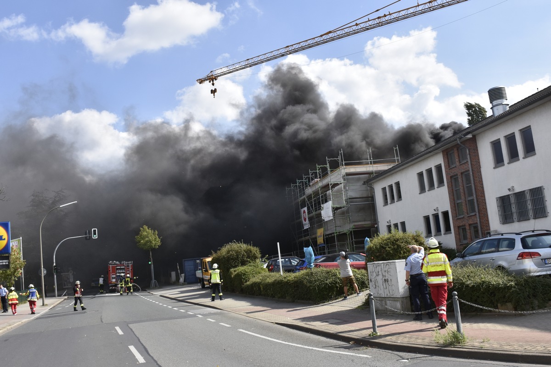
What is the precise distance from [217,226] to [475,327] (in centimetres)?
4600

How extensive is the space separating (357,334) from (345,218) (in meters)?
29.3

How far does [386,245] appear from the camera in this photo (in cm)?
1229

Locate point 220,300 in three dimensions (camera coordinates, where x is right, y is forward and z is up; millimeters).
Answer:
(-2286, 20297, -4848)

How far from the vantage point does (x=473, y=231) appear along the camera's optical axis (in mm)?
23844

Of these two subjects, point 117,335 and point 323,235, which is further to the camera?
point 323,235

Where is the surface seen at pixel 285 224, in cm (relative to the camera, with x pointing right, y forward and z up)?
(106, 5262, -440)

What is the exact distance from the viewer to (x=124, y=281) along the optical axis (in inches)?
1373

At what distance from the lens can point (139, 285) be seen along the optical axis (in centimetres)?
5456

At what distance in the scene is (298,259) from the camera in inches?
1023

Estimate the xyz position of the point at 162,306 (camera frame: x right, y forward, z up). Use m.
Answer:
(-4.75, 20.69, -5.17)

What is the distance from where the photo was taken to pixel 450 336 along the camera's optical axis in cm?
708

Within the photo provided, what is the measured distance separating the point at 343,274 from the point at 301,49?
1641 inches

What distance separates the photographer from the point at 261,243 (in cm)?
5259

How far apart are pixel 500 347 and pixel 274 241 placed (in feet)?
152

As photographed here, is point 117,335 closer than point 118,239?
Yes

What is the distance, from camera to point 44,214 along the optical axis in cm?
5869

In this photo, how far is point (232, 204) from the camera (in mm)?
54094

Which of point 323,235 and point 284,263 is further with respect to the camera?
point 323,235

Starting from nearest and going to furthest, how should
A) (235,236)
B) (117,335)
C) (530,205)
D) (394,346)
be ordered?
(394,346) < (117,335) < (530,205) < (235,236)

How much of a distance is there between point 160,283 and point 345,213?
25.8 m

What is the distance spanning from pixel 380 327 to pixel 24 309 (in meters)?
25.0

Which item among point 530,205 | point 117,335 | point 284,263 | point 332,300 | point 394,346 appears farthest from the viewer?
point 284,263
